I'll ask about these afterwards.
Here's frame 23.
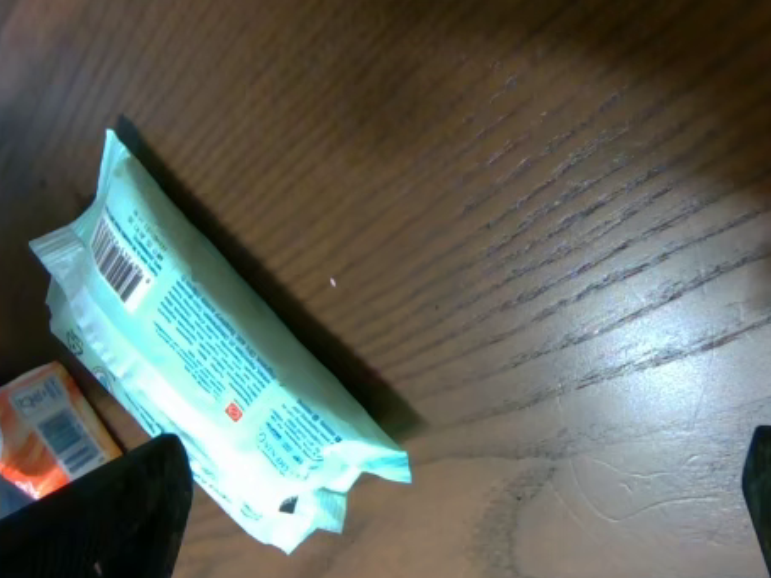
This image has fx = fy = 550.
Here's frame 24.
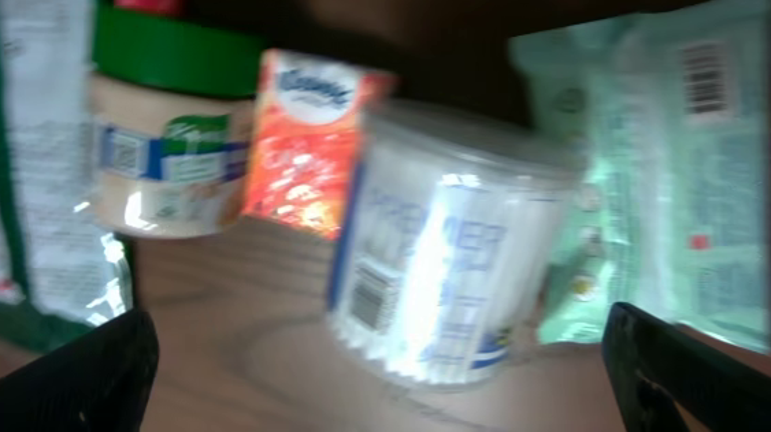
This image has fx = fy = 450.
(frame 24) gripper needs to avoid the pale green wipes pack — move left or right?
left
